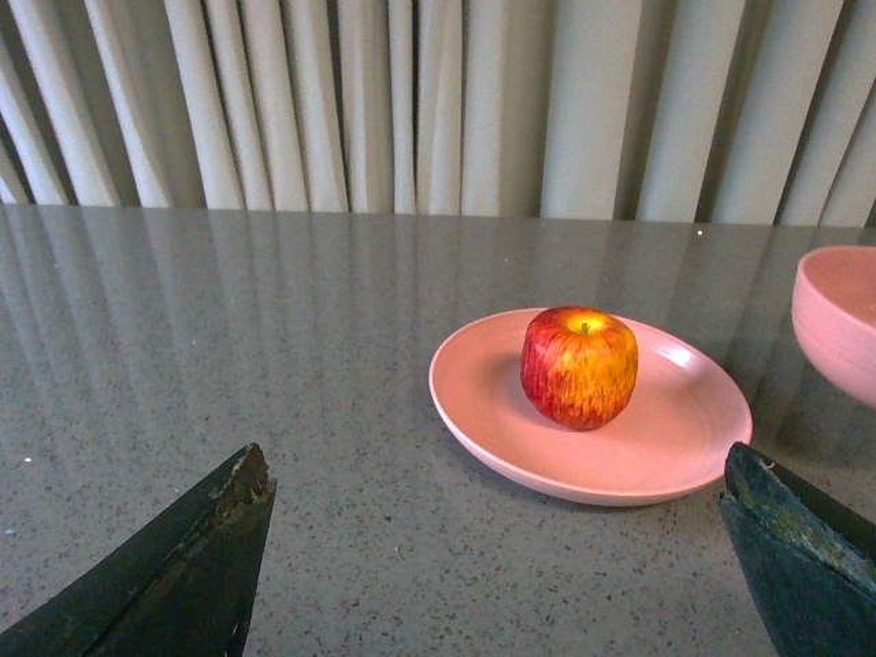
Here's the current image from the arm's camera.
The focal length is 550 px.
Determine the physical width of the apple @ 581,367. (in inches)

2.6

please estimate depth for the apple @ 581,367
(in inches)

12.0

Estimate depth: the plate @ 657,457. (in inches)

12.5

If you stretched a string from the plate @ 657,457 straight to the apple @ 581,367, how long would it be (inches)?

2.9

